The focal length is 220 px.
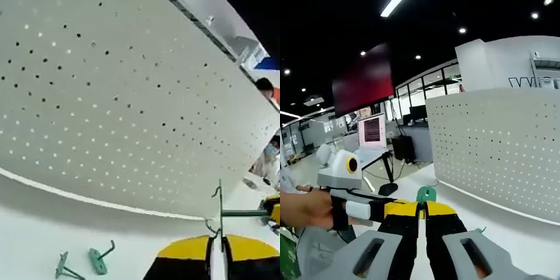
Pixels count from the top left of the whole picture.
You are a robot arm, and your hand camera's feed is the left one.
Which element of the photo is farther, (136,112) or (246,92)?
(246,92)

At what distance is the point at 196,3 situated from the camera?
252.2 cm

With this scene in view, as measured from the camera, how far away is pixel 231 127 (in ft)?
1.464

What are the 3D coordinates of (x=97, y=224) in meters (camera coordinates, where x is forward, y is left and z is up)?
(0.374, 0.086, -0.150)

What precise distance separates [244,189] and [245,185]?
11.4cm

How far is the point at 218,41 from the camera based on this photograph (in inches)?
95.48

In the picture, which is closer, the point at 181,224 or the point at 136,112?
the point at 136,112

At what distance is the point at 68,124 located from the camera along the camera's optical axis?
0.336 meters

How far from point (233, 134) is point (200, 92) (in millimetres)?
148

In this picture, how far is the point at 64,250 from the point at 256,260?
294mm

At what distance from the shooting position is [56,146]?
34.6 centimetres

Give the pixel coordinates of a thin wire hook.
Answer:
(220, 213)

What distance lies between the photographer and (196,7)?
2.550m

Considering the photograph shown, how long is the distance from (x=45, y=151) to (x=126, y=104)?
15.8 cm

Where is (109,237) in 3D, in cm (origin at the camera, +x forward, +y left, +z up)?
(36.2, 6.5, -16.9)

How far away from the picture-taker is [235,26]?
2.842m

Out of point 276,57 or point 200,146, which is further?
point 276,57

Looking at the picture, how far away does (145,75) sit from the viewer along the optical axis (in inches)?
13.19
